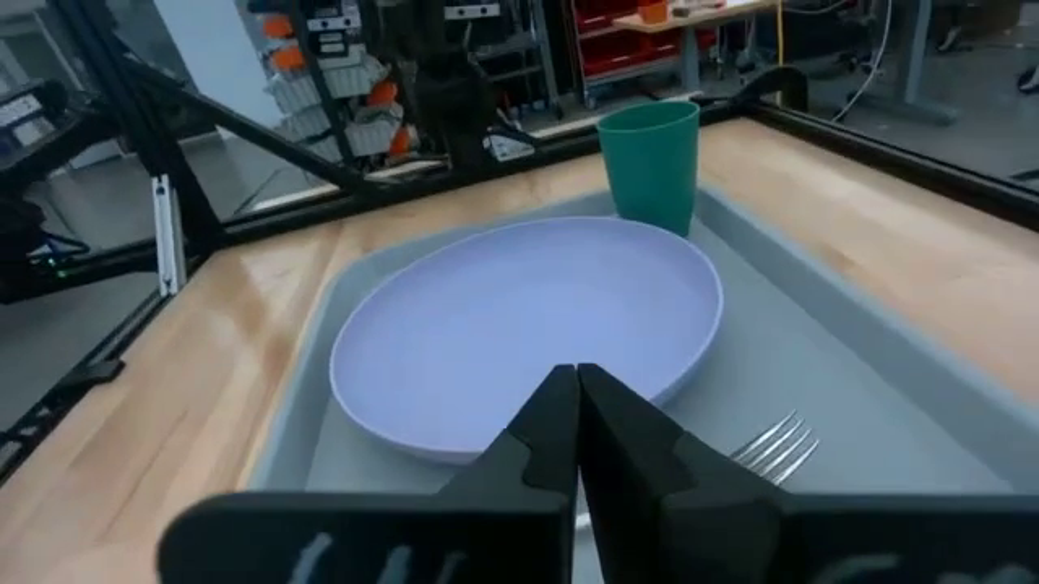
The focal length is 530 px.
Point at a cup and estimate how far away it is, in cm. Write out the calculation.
Location: (651, 132)
Endpoints: (605, 164), (695, 169)
Apparent size = sqrt((695 - 605)^2 + (169 - 164)^2) = 90 px
Physical size: about 7.1 cm
Distance from the camera = focal length * physical size / apparent size = 530 * 7.1 / 90 = 41.8 cm
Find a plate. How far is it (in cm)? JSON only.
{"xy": [549, 292], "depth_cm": 41.2}
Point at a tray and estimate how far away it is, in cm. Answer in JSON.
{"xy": [926, 430], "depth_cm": 24.3}
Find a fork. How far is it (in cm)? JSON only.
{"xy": [776, 451], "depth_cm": 24.7}
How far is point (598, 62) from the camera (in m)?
4.30
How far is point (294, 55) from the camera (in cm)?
232.6
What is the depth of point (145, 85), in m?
0.58
